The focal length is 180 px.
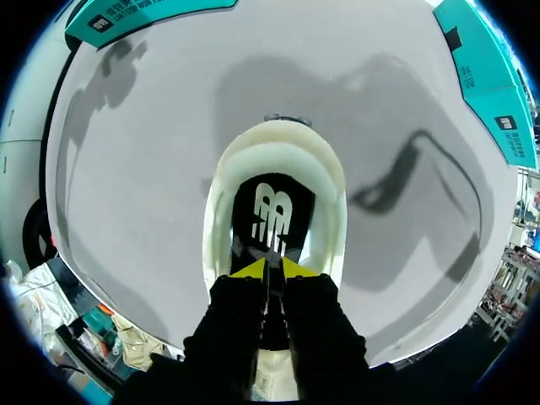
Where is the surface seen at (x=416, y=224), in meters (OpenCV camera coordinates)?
(0.179, 0.038, 0.171)

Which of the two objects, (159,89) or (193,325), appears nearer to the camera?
(159,89)

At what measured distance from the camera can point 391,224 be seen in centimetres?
17.2

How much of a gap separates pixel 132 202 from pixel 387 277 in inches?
13.79

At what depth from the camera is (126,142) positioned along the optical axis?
170 millimetres

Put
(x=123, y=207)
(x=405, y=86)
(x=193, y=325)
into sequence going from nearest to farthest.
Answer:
1. (x=405, y=86)
2. (x=123, y=207)
3. (x=193, y=325)

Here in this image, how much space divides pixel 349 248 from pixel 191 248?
179mm

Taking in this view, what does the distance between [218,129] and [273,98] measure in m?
0.063

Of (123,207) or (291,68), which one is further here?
(123,207)

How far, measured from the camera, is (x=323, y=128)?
16.2cm

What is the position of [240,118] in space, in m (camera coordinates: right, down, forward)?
(-0.034, -0.075, 0.163)

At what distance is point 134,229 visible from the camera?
18.6cm

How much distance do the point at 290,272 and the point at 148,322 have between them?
14.41 inches

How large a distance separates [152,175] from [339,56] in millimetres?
257

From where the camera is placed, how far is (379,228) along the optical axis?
173 mm

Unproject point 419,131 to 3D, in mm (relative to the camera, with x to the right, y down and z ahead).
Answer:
(178, -78, 155)

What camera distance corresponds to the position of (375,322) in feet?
0.645

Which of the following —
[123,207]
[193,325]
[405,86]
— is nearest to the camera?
[405,86]

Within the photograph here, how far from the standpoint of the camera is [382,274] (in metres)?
0.182

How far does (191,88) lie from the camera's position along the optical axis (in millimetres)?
159

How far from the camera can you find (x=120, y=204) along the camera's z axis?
0.599 ft

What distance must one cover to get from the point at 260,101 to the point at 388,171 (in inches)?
6.02
